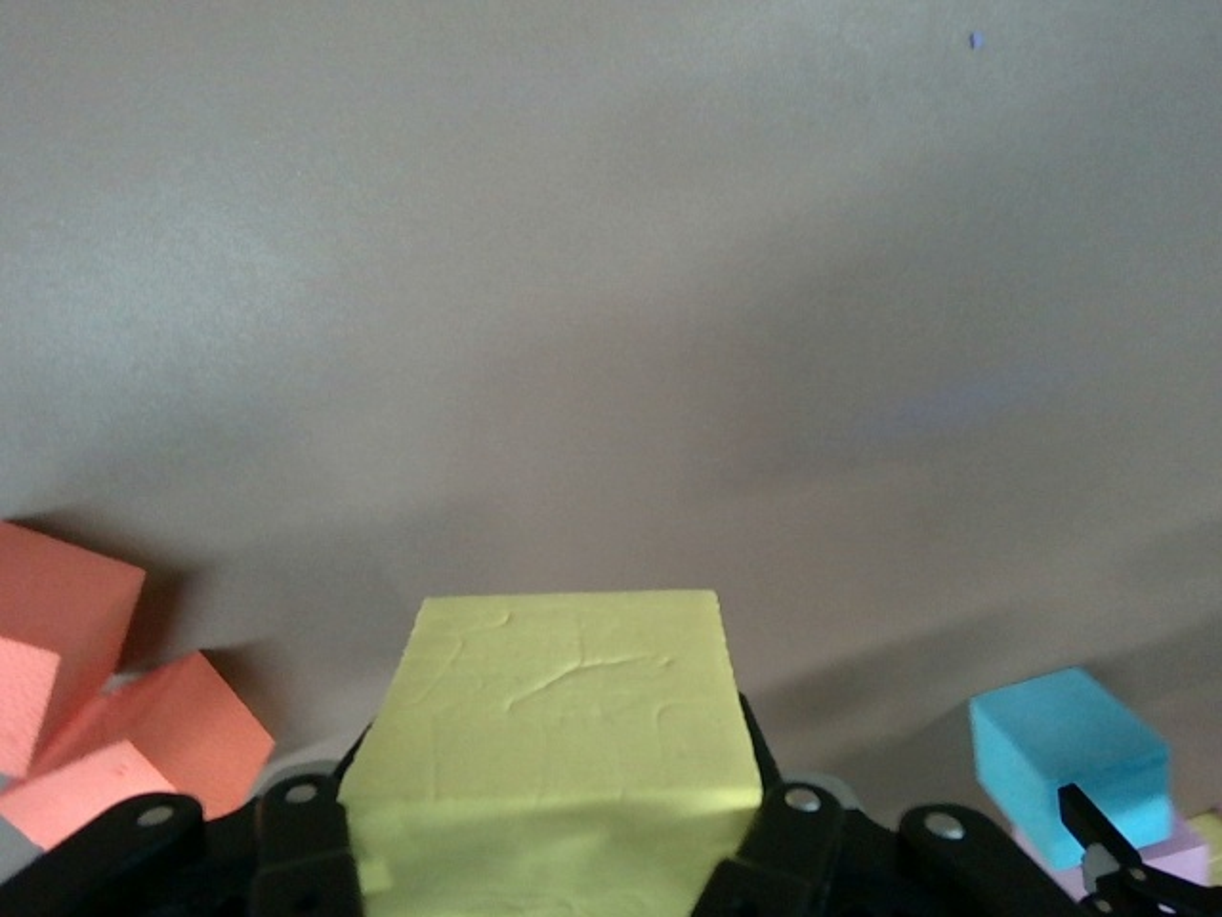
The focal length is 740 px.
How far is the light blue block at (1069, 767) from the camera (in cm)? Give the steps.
Physical size: about 9.2 cm
Opposite edges: (985, 790), (1164, 742)
Apparent size = sqrt((1164 - 985)^2 + (790 - 742)^2) = 185 px
Distance from the camera = focal length * physical size / apparent size = 740 * 9.2 / 185 = 36.8 cm
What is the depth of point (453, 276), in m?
0.29
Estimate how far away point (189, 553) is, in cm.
31.8
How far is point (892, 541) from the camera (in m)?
0.35
